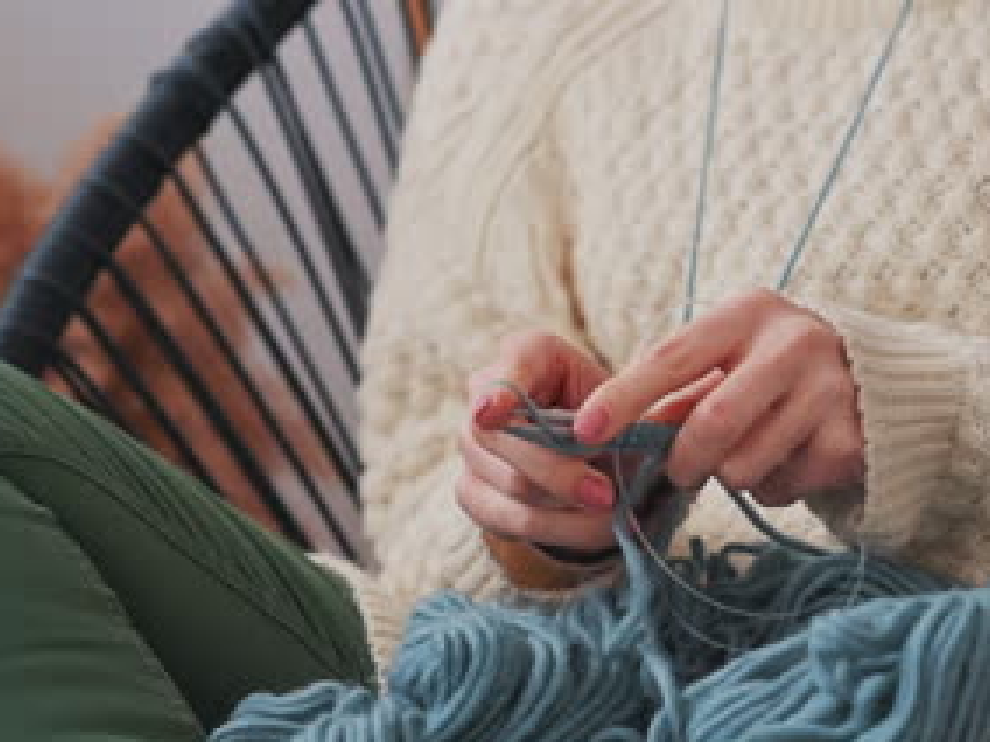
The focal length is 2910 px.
From where this photo was taken, how far away is the sweater cuff @ (893,425)?
Answer: 119.4 centimeters
How long is the sweater cuff @ (893,425), measured along its longest visible side?
Answer: 9.5 centimeters
